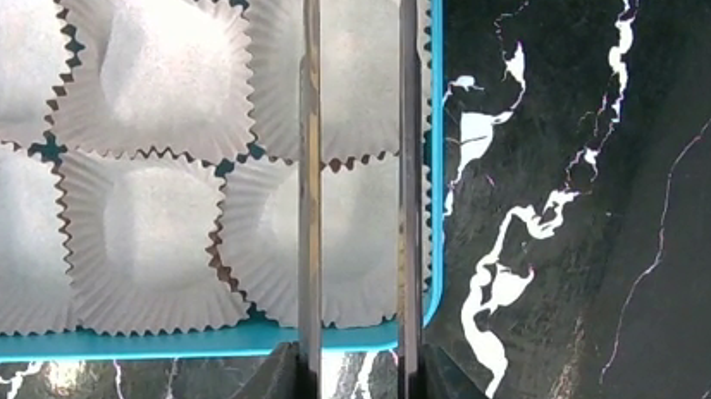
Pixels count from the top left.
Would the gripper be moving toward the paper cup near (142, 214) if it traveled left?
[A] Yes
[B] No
A
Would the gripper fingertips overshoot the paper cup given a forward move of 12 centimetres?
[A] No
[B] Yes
B
